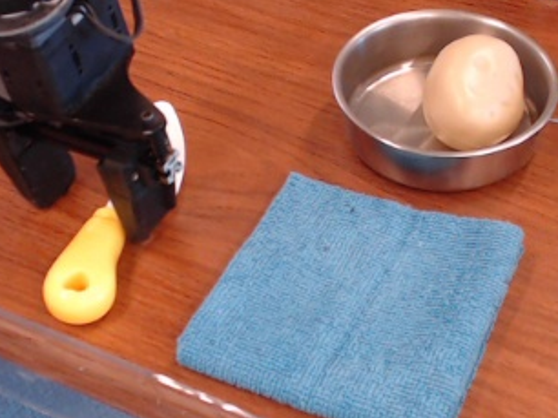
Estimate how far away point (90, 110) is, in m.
0.416
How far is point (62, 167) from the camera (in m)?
0.484
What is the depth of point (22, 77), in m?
0.409
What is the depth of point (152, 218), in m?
0.453
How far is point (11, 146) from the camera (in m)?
0.453
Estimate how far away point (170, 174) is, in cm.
42.2
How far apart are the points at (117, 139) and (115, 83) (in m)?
0.023
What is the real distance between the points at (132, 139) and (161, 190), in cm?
4.1
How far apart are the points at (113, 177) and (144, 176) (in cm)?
1.2
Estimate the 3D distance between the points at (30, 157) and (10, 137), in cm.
1.8
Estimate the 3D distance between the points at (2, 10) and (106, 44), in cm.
4.8
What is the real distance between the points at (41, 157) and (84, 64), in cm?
7.0
